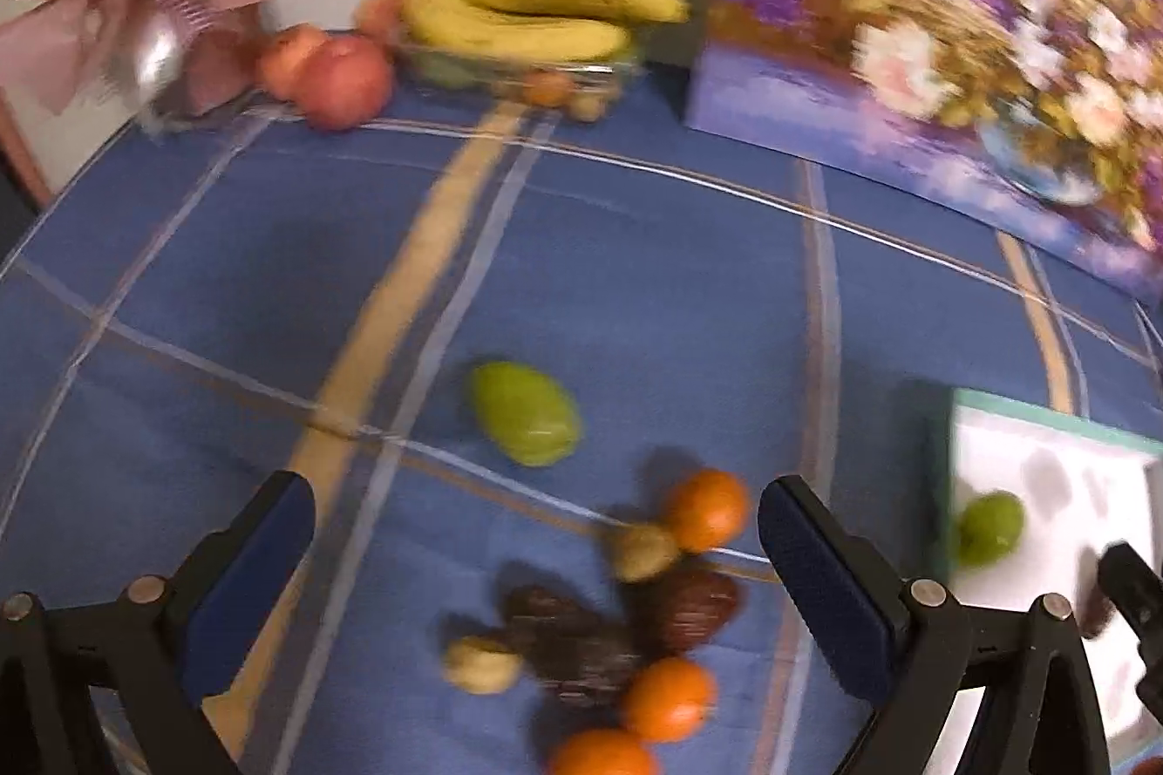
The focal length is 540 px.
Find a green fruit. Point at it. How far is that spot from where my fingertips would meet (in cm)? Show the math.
Where the fingertips would meet: at (529, 456), depth ≈ 13.1 cm
Green fruit: at (525, 411), depth ≈ 21.4 cm
Ahead = object depth - fingertip depth = 21.4 - 13.1 = 8.3 cm
Right of the fingertips ≈ -0.2 cm
Down from the fingertips ≈ 0.3 cm
Distance = √(ahead² + right² + down²) = √(8.3² + (-0.2)² + 0.3²) = 8.3 cm
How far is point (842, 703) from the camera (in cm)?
15.8
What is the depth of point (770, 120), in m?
0.347
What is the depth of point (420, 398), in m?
0.248
